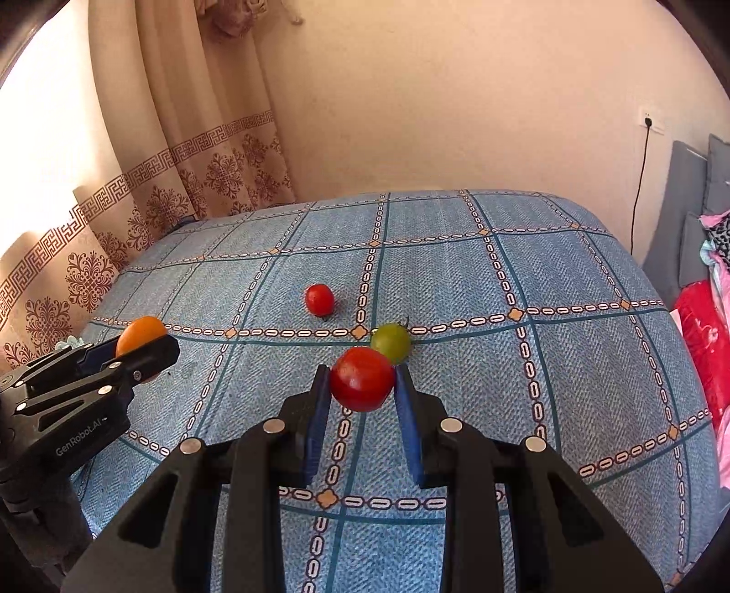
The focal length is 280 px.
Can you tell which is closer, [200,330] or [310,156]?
[200,330]

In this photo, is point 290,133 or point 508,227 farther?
point 290,133

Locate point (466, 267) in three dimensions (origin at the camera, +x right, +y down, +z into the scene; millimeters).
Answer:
(98, -32, 251)

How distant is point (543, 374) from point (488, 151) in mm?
920

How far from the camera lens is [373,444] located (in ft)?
0.515

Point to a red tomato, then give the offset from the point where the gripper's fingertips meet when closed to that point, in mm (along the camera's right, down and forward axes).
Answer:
(362, 378), offset (-1, -6, -21)

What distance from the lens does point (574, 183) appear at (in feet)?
2.527

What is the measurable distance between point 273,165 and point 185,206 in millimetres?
494

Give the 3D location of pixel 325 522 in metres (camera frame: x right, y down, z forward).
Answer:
(-0.021, 0.126, 0.123)

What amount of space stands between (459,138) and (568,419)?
0.944 metres

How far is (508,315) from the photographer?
0.649 feet

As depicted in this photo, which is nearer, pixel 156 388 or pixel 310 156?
pixel 156 388

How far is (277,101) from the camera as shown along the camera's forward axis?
809 mm

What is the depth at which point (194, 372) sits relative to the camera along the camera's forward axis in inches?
8.62

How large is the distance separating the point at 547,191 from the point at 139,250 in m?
1.265

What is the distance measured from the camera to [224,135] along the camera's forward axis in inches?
23.13

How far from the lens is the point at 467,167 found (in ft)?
2.840

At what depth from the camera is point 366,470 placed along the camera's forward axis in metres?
0.145
